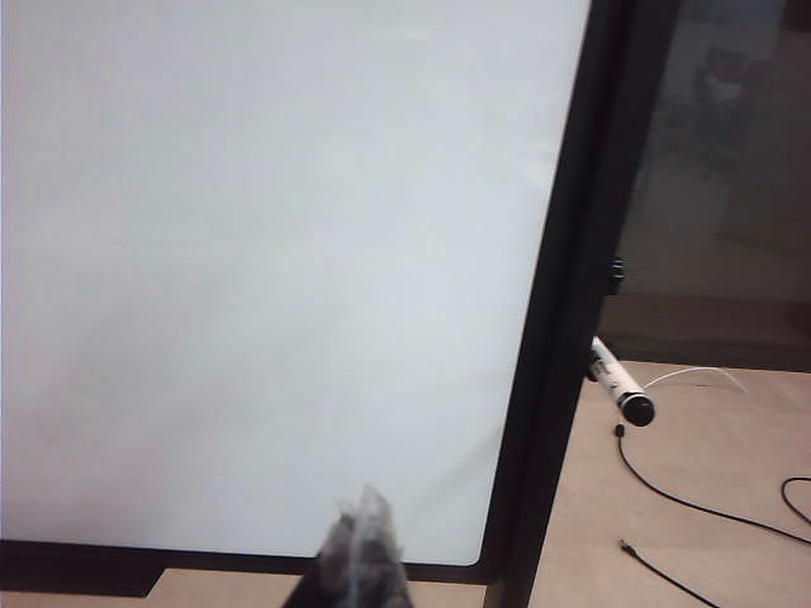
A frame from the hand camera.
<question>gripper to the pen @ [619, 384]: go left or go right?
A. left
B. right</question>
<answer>B.</answer>
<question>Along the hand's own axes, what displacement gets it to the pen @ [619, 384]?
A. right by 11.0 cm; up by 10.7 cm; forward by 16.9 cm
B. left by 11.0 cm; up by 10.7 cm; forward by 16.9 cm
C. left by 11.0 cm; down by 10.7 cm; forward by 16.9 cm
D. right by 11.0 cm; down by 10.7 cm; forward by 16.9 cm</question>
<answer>D.</answer>
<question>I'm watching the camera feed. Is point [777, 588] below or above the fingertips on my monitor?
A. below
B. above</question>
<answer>A.</answer>
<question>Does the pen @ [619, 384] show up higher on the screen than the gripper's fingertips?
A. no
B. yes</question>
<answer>B.</answer>
